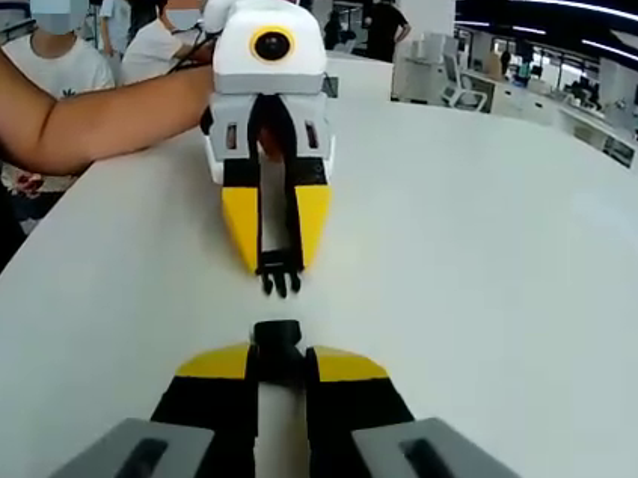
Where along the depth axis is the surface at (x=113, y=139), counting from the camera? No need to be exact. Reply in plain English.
The range from the camera to the surface at (x=113, y=139) is 277 mm.

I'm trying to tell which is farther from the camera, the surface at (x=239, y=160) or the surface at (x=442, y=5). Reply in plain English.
Out of the surface at (x=239, y=160) and the surface at (x=442, y=5), the one further from the camera is the surface at (x=442, y=5).

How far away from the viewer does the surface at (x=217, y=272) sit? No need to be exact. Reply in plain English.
The surface at (x=217, y=272) sits 178 mm from the camera.

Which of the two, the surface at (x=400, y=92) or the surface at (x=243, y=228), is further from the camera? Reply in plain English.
Comparing the surface at (x=243, y=228) and the surface at (x=400, y=92), the more distant object is the surface at (x=400, y=92).

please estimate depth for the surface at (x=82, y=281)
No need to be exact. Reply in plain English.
The surface at (x=82, y=281) is at a depth of 154 mm.

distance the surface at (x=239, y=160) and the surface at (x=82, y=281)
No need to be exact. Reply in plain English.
A straight line from the surface at (x=239, y=160) to the surface at (x=82, y=281) would be 125 mm long.

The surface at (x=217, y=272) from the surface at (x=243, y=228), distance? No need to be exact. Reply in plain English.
Measured in 3D, the distance from the surface at (x=217, y=272) to the surface at (x=243, y=228) is 31 mm.

